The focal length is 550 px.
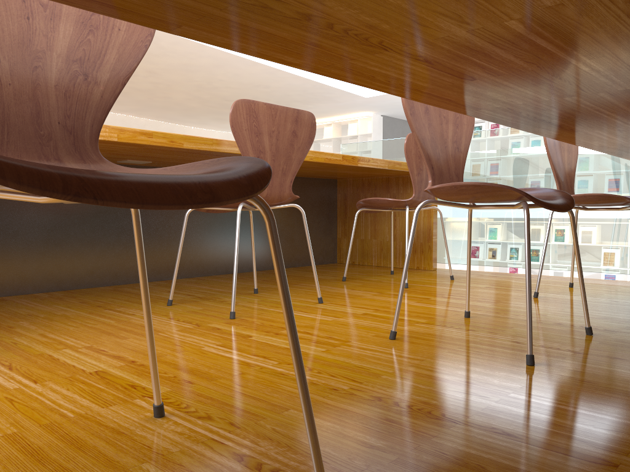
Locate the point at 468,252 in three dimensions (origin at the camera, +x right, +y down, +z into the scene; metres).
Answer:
(0.47, 0.05, 1.67)

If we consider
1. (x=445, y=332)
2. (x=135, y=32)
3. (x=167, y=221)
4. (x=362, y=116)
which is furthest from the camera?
(x=362, y=116)

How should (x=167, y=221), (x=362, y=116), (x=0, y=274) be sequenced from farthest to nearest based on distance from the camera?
(x=362, y=116) → (x=167, y=221) → (x=0, y=274)

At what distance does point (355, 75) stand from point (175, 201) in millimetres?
513

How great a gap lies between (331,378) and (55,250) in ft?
5.49

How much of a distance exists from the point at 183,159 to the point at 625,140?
64.2 inches

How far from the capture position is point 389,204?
2.53 meters

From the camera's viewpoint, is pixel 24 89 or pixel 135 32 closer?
pixel 24 89

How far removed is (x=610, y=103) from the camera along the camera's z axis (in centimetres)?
113

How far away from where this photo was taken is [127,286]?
2.48 metres

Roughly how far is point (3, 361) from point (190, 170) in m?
0.80

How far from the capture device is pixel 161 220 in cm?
267

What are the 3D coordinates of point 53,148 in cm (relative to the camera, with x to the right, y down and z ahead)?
(-34, -11, 71)

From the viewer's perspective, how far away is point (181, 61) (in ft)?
26.3

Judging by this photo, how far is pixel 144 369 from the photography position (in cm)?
115

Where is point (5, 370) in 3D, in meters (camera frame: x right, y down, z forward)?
(-0.65, 0.28, 1.15)

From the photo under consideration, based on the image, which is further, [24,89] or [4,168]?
[24,89]

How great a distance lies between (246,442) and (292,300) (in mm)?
1293

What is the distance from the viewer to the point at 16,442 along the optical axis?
2.57 ft

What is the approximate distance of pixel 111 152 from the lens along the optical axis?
201cm

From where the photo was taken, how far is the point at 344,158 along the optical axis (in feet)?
8.35

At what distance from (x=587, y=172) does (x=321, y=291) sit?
4.96 feet

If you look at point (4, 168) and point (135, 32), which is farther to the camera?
point (135, 32)
